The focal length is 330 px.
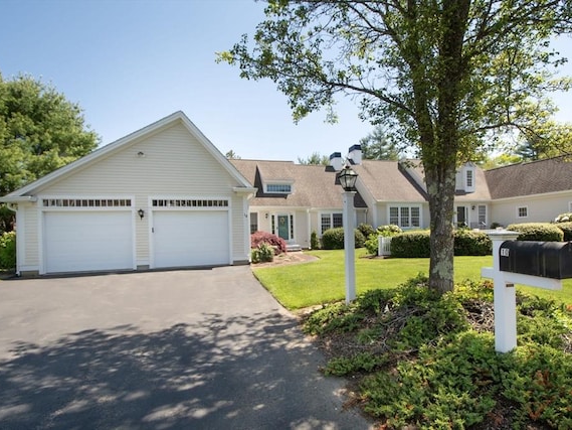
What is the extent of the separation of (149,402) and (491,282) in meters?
6.11

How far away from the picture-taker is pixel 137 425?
301cm

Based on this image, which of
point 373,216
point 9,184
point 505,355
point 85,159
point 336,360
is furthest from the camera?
point 373,216

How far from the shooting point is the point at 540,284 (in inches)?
128

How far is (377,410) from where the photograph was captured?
3.02 metres

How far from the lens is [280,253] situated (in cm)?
1700

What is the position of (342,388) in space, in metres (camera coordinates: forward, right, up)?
(3.60, 0.62, -1.91)

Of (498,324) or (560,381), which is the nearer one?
(560,381)

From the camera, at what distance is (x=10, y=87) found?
19173 millimetres

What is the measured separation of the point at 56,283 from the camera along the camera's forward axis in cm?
1061

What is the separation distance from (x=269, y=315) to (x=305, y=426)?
3.61m

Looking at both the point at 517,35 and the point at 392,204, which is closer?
the point at 517,35

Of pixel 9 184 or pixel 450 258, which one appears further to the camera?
pixel 9 184

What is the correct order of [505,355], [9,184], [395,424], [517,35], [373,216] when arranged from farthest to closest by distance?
[373,216]
[9,184]
[517,35]
[505,355]
[395,424]

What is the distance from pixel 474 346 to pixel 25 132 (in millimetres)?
23865

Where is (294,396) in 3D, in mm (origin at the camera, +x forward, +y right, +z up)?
(3469, 85, -1924)

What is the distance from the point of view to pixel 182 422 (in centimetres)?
304

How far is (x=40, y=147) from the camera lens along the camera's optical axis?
20.1 metres

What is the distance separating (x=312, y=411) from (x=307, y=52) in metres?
5.93

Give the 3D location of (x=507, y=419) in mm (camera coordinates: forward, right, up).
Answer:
(2806, 1895, -1750)

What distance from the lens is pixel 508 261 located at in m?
3.55

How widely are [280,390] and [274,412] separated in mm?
418

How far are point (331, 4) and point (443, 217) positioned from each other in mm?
4426
